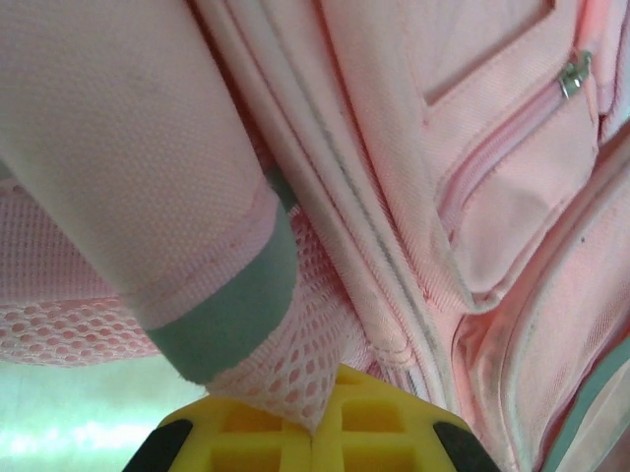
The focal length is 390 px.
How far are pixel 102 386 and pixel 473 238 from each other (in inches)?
5.29

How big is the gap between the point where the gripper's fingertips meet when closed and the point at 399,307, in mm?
29

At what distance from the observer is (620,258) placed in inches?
7.30

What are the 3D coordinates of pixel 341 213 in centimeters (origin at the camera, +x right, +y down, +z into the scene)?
(0.8, -0.6, 9.0)

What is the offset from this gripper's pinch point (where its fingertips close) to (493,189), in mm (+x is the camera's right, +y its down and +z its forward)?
(63, -52, 40)

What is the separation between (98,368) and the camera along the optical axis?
12.4cm

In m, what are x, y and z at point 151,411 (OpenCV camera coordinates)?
(-0.056, 0.062, 0.138)

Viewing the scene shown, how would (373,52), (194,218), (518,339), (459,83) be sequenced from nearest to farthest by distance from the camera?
(194,218), (373,52), (459,83), (518,339)

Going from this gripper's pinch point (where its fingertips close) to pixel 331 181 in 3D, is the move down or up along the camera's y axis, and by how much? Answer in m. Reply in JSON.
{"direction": "up", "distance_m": 0.047}

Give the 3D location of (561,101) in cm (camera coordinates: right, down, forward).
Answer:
(9.5, -5.2, 14.4)

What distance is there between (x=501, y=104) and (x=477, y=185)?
0.03 metres

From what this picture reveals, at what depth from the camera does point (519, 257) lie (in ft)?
0.48

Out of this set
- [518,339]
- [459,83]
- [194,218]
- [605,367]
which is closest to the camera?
[194,218]

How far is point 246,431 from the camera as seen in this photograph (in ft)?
0.21

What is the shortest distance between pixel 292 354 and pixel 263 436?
0.01 meters

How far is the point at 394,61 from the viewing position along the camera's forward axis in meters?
0.09

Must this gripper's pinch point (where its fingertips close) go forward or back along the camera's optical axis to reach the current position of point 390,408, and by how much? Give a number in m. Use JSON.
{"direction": "back", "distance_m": 0.023}

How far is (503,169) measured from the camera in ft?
0.44

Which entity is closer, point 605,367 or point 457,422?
point 457,422

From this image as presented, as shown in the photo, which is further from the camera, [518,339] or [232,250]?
[518,339]

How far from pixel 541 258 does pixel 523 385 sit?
0.05 meters

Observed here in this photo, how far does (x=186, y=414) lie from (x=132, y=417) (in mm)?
85

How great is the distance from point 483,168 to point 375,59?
0.06 meters

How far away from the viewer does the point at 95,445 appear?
0.13 m

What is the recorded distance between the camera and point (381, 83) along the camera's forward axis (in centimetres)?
8.9

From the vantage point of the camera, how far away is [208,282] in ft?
0.20

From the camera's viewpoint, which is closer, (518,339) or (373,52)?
(373,52)
